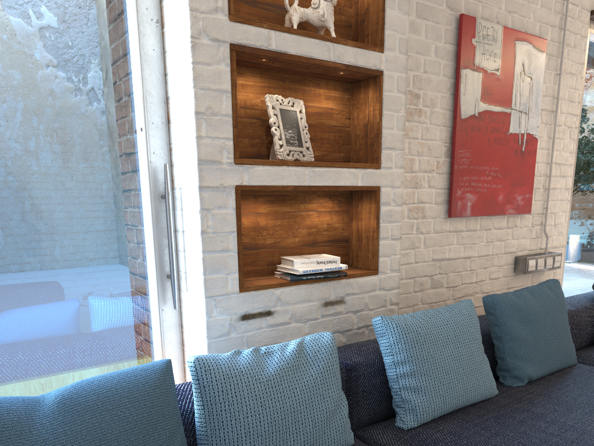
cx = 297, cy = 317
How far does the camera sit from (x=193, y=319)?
183 cm

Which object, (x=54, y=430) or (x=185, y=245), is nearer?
(x=54, y=430)

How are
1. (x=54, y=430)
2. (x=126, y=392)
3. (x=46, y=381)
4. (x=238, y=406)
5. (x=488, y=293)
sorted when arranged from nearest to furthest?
(x=54, y=430)
(x=126, y=392)
(x=238, y=406)
(x=46, y=381)
(x=488, y=293)

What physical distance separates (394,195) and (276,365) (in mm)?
1042

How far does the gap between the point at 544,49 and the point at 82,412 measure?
3.02m

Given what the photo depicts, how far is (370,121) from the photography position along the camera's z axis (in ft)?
6.81

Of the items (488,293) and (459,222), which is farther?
(488,293)

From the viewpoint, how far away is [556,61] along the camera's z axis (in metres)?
2.95

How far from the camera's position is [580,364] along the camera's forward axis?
242cm

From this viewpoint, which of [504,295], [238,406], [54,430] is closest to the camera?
[54,430]

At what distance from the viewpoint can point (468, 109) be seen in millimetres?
2544

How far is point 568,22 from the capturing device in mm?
2954

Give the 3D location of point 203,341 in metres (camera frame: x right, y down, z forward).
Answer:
(-0.33, 0.09, 1.79)

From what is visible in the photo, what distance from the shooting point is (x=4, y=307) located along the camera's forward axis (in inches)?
64.1

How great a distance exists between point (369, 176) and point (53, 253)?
1.23 meters

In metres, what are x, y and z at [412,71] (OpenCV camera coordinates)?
(0.53, -1.13, 2.33)

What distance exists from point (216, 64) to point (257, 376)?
1.00 metres

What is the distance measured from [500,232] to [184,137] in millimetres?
2011

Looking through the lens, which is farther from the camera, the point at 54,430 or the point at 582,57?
the point at 582,57

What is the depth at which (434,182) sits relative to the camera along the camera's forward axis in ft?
8.34

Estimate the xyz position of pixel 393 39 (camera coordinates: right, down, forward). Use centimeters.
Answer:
(38, -110, 200)

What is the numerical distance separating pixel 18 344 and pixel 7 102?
0.76 m

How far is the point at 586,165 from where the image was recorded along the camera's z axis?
11.6ft
